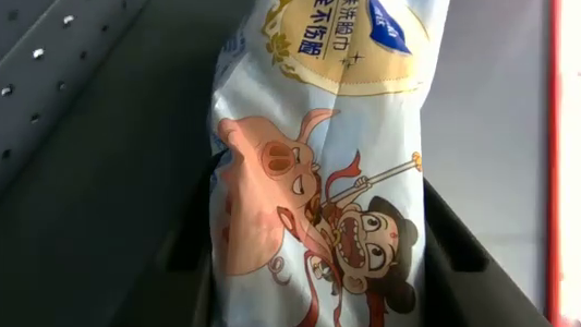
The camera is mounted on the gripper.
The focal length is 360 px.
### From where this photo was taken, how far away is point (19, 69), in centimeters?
roughly 17.3 centimeters

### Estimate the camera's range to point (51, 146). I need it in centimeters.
roughly 20.0 centimeters

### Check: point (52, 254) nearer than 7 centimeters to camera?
no

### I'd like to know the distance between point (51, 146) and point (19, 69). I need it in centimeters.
roughly 4.5 centimeters

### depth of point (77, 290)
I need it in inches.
roughly 6.7 inches

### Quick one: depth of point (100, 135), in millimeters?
roughly 208 millimeters

